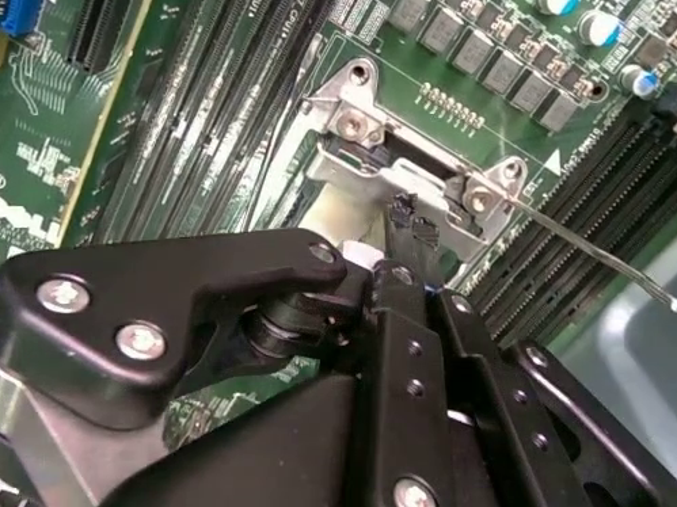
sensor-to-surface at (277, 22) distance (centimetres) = 14.8
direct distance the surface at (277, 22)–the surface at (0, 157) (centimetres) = 9.7
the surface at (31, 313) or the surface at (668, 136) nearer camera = surface at (31, 313)
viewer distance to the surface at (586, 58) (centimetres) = 15.0
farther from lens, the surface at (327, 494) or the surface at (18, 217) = surface at (18, 217)
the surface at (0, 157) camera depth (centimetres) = 17.1
